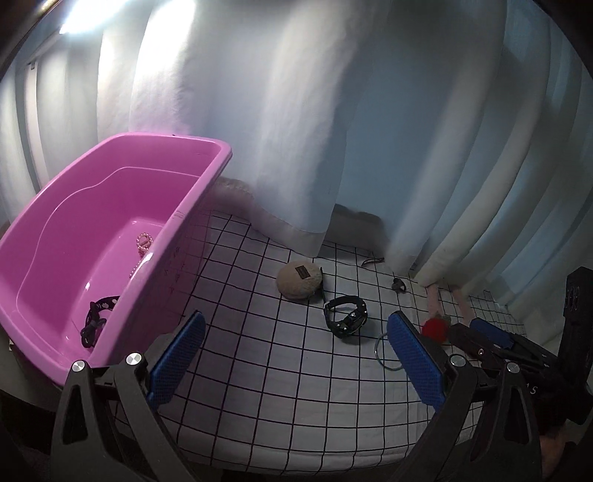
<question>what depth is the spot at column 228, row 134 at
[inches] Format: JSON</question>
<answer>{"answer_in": 14}</answer>
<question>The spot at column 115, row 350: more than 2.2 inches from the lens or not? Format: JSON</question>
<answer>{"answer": true}</answer>
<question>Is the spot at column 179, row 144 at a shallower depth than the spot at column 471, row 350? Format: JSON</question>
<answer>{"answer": false}</answer>
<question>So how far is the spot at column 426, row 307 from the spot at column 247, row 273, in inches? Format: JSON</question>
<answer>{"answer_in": 15}</answer>
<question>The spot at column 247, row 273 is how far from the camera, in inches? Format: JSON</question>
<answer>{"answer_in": 15}</answer>
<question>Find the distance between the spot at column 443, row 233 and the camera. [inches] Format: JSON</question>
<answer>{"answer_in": 17}</answer>
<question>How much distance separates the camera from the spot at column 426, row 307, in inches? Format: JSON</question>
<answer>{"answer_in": 17}</answer>
